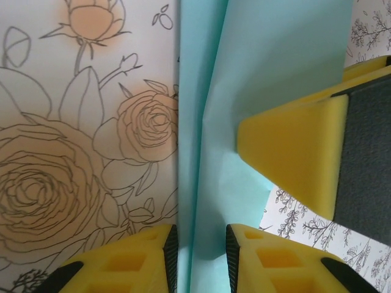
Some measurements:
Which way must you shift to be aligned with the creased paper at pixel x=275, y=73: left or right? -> Hmm, right.
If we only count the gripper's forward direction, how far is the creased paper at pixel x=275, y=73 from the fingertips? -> 0.029 m from the fingertips.
